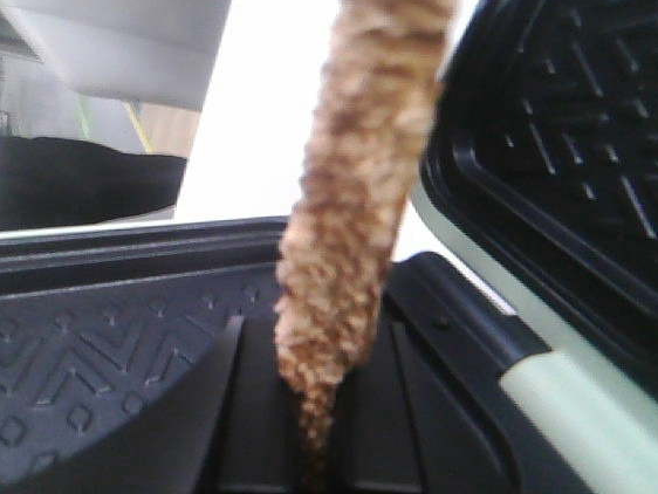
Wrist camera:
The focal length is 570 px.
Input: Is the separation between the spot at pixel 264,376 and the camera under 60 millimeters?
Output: Nope.
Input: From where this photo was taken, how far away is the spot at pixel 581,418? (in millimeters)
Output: 146
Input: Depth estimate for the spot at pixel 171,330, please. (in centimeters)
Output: 15.9
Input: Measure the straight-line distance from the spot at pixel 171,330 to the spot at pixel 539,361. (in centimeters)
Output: 10.1
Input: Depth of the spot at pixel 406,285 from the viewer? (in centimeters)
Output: 18.0
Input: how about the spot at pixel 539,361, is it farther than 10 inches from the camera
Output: Nope.
